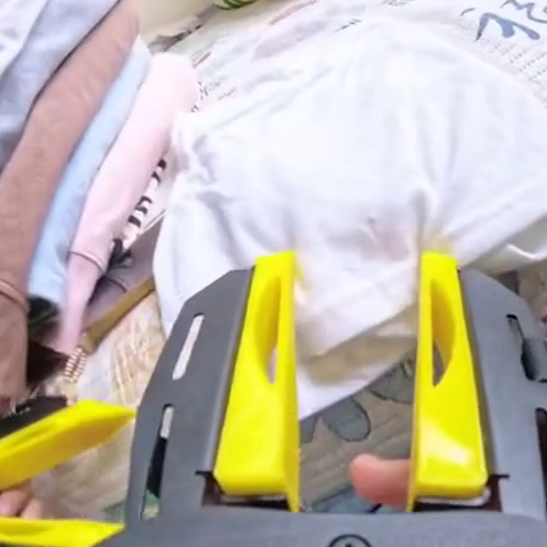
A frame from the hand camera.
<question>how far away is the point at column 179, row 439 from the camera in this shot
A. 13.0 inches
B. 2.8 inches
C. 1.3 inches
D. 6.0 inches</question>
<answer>B.</answer>
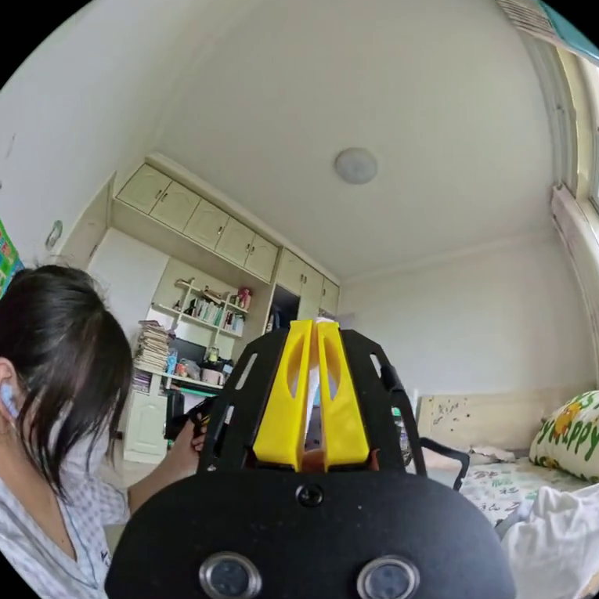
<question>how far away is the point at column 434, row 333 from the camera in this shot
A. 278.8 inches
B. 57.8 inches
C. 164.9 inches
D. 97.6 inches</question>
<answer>D.</answer>
